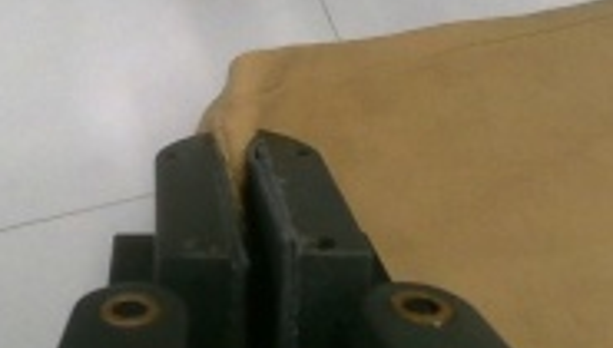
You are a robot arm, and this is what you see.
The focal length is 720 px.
Input: When you look at this picture and think about how far things are from the camera, which would you say is nearer, the surface at <127, 120> or the surface at <299, 240>?
Output: The surface at <299, 240>.
Input: Is the surface at <551, 51> or the surface at <97, 306> the nearer one?
Output: The surface at <97, 306>.
Input: Along the camera's optical axis, how much farther is the surface at <137, 18> than the surface at <356, 263>?
Output: 3.2 inches.
Input: If I'm looking through this camera, how far away is the surface at <81, 34>?
Output: 6.1 inches.
Input: The surface at <356, 263> to the surface at <81, 34>, how far?
Output: 4.1 inches.
Input: How much is the distance from the surface at <97, 306> to the surface at <137, 18>?
Output: 4.0 inches.
